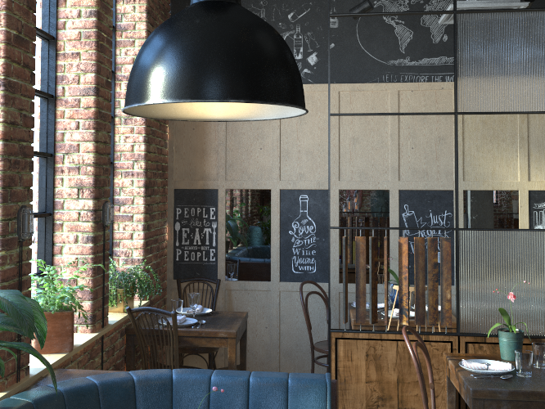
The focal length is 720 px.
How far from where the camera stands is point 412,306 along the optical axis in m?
5.73

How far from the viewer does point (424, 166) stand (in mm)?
5961

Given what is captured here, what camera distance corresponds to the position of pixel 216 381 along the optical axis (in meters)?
3.22

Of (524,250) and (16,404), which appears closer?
(16,404)

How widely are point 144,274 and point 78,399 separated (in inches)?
74.4

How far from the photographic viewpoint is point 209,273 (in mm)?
6095

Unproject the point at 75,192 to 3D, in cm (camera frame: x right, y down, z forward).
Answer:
(-114, -7, 410)

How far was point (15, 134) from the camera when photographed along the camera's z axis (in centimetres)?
298

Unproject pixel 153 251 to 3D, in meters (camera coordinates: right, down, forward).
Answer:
(-0.92, 0.36, 5.59)

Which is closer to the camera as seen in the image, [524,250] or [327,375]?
[327,375]

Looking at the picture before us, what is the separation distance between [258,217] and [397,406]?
2.23m

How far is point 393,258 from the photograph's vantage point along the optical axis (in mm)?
5930

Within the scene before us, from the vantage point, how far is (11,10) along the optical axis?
2904mm

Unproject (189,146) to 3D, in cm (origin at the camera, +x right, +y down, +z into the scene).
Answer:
(-71, -50, 608)

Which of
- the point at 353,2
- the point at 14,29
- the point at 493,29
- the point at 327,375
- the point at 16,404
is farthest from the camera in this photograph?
the point at 353,2

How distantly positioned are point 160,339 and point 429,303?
1.63m

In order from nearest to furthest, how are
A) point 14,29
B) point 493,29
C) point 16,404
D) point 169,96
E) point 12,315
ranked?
point 169,96 → point 12,315 → point 16,404 → point 14,29 → point 493,29

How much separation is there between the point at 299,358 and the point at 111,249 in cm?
184

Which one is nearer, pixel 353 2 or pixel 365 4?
pixel 365 4

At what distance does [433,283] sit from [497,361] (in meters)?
0.54

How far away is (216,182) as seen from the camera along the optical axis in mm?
6065

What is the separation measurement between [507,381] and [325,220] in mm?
2595

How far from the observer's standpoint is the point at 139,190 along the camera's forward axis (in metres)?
5.31
